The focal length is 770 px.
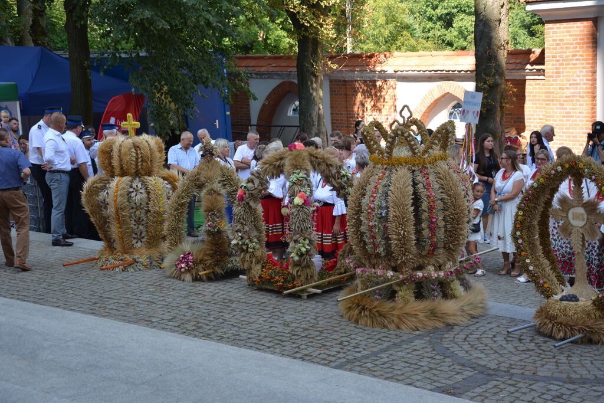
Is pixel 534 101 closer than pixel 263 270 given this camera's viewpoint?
No

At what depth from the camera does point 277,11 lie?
1855 cm

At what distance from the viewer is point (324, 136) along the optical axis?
19.1 meters

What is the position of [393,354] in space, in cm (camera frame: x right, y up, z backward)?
(82, -137, -686)

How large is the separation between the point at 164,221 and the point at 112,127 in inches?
151

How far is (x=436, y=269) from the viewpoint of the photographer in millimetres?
7867

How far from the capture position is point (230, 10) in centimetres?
1648

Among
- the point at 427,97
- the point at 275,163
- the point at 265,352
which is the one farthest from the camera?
the point at 427,97

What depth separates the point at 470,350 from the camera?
6.90 m

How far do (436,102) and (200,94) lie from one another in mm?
6258

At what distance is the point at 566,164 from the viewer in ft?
23.0

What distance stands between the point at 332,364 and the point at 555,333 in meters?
2.08

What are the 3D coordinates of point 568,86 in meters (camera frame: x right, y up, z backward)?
(5.86, 2.53, -16.88)

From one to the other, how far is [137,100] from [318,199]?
416 inches

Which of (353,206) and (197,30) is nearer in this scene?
(353,206)

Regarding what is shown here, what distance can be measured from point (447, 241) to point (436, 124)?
13070mm

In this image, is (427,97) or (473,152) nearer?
(473,152)

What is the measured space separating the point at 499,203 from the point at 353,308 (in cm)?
310

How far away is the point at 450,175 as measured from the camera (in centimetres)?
788

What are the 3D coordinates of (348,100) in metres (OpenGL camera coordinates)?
(1.32, 2.88, -21.89)

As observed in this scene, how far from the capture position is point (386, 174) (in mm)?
7922

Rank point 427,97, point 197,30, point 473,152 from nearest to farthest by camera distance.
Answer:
point 473,152 → point 197,30 → point 427,97

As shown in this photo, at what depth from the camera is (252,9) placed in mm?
17922
